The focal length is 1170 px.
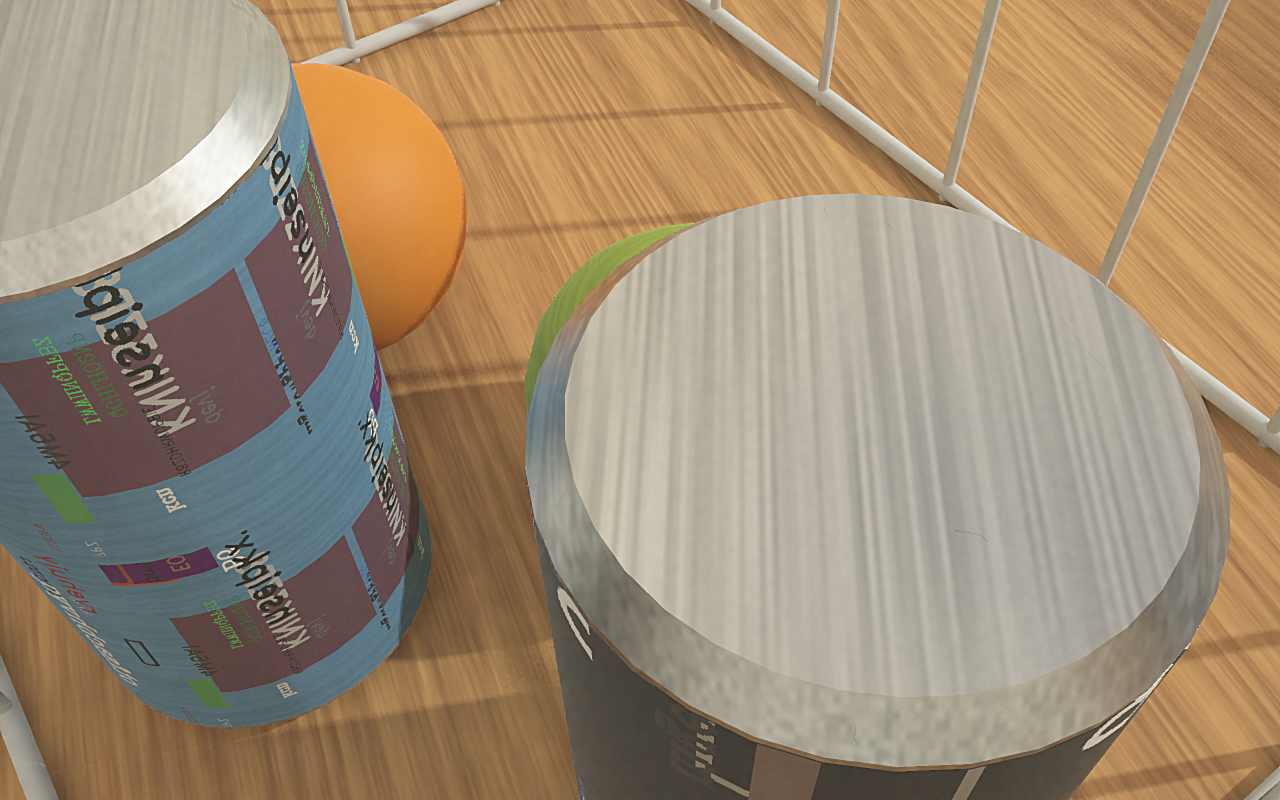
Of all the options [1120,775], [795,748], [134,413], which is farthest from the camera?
[1120,775]

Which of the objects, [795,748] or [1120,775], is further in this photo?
[1120,775]

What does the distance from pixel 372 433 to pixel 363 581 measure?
0.03 meters

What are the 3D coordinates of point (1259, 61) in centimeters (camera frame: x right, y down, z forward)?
(17.9, -9.8, 33.7)

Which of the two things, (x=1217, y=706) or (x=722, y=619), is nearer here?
(x=722, y=619)

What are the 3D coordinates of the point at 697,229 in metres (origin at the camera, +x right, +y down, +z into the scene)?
(0.006, -0.018, 0.123)

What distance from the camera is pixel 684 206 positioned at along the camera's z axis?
304 mm

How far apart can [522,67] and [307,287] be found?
203mm

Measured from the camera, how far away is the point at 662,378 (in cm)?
11.1

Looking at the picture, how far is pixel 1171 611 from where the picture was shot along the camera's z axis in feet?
0.32

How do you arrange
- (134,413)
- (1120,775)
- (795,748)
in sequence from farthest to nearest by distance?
(1120,775) → (134,413) → (795,748)

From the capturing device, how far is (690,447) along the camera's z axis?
0.11 m

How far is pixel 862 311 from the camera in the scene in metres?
0.12

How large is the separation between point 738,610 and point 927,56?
0.28 meters

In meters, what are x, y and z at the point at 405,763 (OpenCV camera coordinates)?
(-0.043, 0.067, 0.213)

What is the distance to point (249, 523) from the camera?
17.0 cm

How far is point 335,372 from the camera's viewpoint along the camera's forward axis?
17.0 cm

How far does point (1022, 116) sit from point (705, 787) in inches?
10.44

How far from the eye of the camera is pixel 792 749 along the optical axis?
9.3 centimetres

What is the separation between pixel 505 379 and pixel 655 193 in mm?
72

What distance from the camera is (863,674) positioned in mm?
92

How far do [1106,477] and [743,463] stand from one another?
3.2 centimetres

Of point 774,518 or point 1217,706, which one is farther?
point 1217,706
